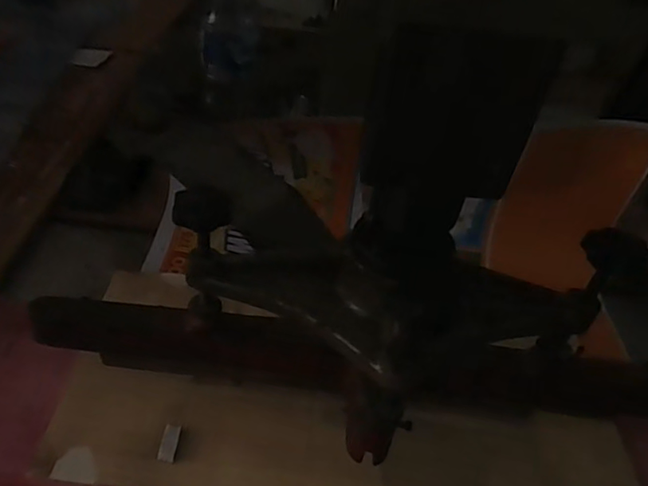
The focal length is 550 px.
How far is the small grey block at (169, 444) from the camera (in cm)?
41.4
